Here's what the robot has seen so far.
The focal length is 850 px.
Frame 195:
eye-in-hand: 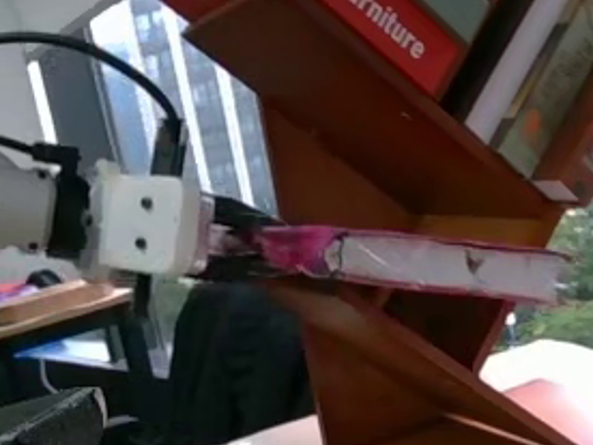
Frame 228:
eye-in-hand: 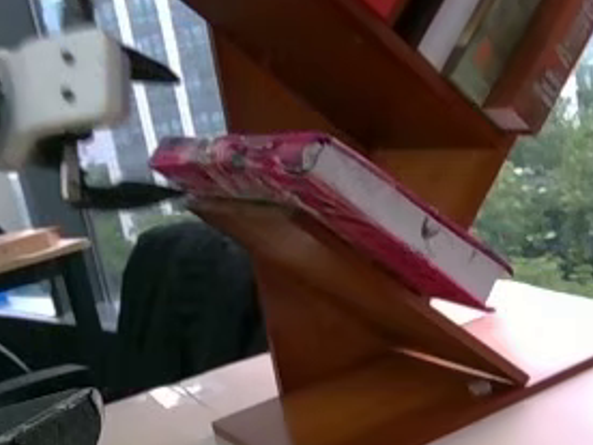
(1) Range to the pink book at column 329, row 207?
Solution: ~46.1 centimetres.
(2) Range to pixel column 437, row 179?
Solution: ~60.1 centimetres.
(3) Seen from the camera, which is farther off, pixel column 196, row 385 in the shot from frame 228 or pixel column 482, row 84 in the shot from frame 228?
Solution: Pixel column 196, row 385 in the shot from frame 228.
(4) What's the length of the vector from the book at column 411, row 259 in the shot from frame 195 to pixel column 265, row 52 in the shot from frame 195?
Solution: ~18.6 centimetres.
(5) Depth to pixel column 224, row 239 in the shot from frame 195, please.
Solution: ~44.2 centimetres.
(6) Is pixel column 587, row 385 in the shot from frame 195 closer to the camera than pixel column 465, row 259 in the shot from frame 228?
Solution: No.
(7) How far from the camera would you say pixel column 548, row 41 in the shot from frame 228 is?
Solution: ~54.1 centimetres.
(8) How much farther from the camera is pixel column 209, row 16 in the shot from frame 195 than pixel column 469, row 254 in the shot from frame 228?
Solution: 7.6 centimetres.
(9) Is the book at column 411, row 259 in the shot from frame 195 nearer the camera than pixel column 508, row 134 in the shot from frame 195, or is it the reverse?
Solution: The book at column 411, row 259 in the shot from frame 195.
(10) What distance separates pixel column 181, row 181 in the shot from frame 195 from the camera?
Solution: ~41.7 centimetres.
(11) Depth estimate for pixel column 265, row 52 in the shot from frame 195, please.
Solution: ~55.4 centimetres.
